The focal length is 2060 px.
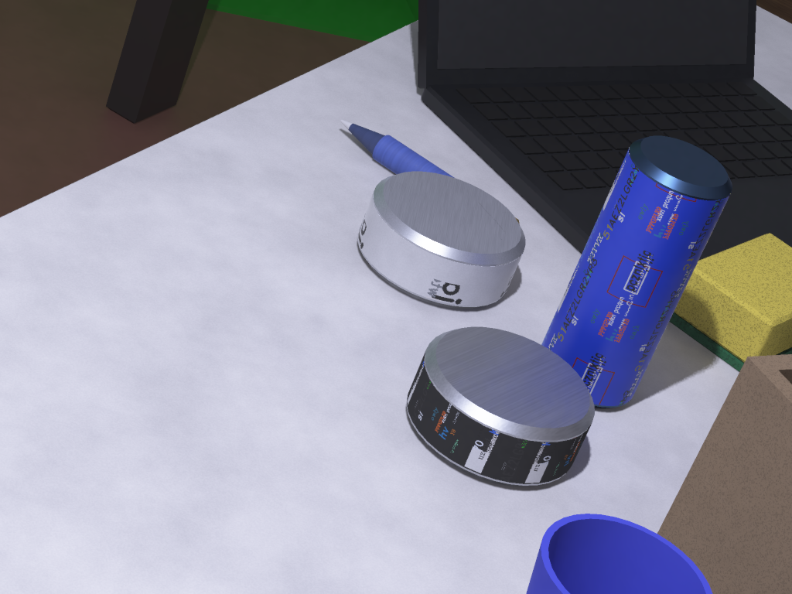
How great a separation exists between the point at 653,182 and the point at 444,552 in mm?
206

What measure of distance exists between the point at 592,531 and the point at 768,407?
0.108 metres

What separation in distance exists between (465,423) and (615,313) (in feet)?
0.364

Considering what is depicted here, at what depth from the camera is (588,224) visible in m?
1.176

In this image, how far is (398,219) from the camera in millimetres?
1059

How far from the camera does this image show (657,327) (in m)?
1.013

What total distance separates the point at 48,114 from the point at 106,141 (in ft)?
0.252

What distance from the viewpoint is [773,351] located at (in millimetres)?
1123

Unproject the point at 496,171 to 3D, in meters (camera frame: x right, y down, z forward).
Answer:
(0.059, -0.074, 1.218)

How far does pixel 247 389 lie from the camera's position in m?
0.950

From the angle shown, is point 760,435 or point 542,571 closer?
point 542,571

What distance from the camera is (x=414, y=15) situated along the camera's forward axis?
3027 mm

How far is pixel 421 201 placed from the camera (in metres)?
1.083

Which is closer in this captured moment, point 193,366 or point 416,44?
point 193,366

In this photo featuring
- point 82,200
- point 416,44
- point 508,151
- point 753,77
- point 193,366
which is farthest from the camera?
point 753,77

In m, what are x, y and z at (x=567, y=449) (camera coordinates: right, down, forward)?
(0.079, 0.070, 0.953)

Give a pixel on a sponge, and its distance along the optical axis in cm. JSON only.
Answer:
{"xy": [740, 302], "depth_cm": 110.6}

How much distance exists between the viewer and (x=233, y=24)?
282.4cm
